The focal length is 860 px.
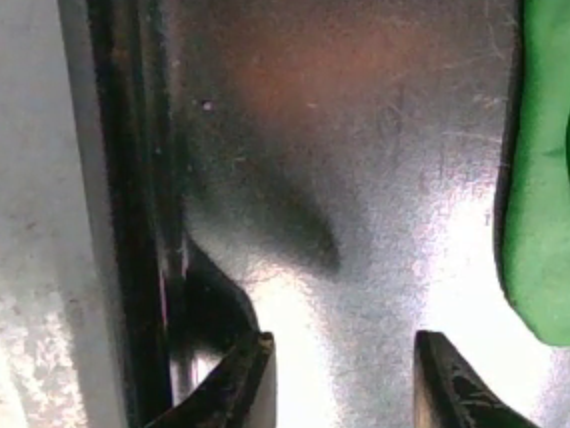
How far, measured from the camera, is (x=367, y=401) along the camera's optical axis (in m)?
0.173

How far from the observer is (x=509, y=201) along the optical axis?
0.158 metres

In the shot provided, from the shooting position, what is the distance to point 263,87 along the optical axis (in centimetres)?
12.5

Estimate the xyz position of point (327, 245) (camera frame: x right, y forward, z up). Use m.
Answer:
(0.007, 0.147, -0.005)

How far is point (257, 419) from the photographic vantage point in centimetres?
11.0

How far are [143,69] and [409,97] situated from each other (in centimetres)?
4.5

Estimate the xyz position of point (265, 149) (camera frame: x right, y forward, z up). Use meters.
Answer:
(-0.003, 0.131, 0.010)

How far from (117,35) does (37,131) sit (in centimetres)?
1.8

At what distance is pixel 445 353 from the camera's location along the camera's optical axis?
126 mm

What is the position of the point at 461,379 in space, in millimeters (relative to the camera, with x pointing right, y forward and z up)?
(24, 115, -22)

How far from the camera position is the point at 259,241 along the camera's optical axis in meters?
0.140

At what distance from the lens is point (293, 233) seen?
0.142 metres

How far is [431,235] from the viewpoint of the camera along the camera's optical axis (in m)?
0.155

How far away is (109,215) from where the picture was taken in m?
0.122

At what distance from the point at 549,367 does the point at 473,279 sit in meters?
0.042

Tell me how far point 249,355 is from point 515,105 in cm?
6.3
